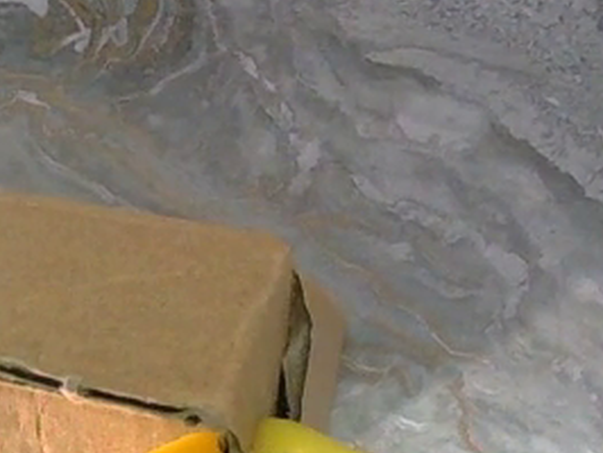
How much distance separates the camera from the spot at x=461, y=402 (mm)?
236 mm.
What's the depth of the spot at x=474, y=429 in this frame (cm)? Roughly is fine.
23 cm.
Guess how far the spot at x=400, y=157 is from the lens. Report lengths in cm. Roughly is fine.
25 cm.
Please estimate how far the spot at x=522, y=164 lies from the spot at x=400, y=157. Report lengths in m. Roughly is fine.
0.03 m.
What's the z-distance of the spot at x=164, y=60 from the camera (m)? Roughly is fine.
0.26 m.
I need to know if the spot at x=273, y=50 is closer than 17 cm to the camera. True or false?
False.
